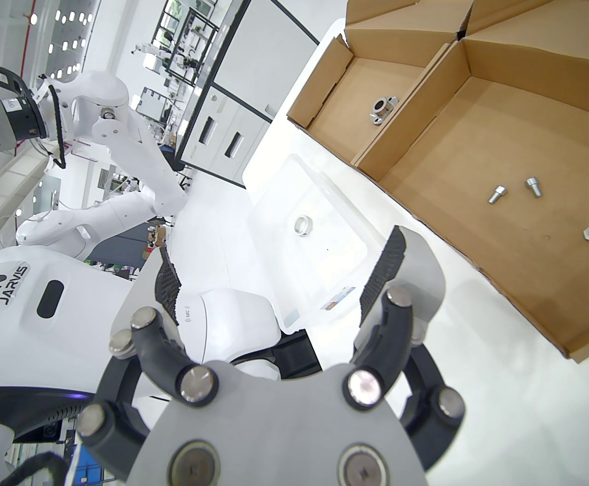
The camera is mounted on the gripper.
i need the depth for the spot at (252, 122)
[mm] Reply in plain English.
Looking through the camera, the spot at (252, 122) is about 1002 millimetres away.

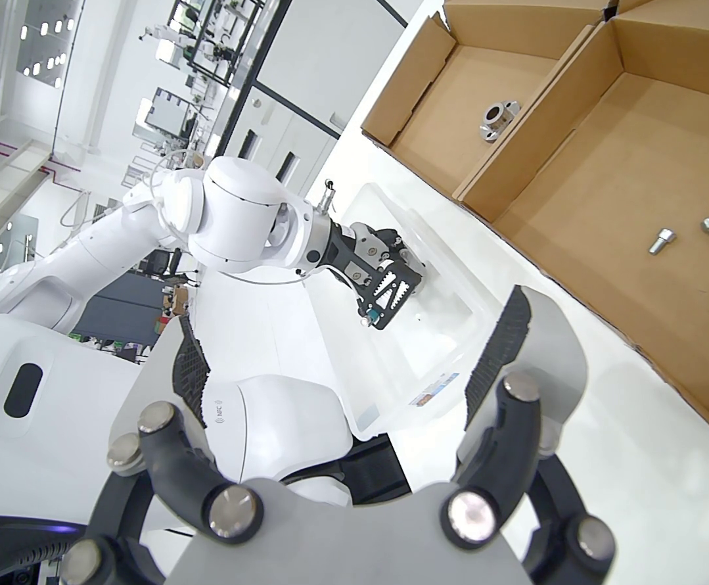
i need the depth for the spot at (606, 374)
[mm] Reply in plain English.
Looking through the camera, the spot at (606, 374) is about 259 millimetres away.

